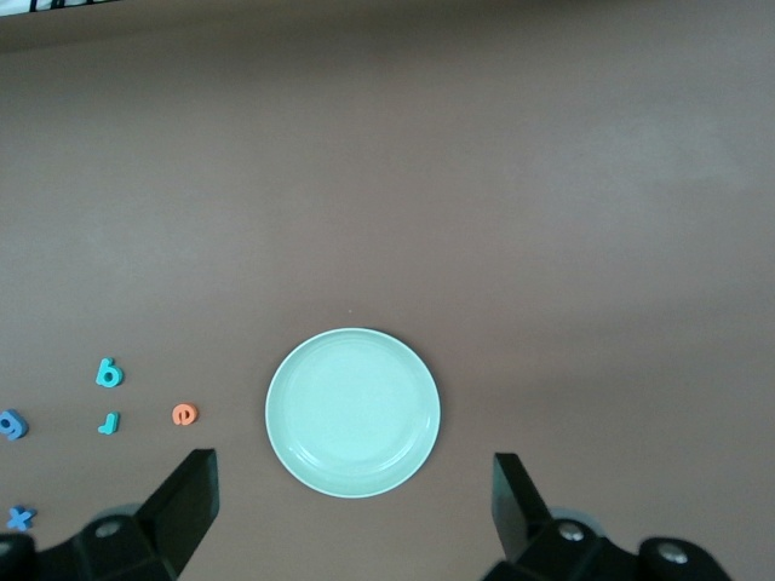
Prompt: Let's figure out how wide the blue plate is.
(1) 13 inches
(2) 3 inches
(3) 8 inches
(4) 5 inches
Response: 3

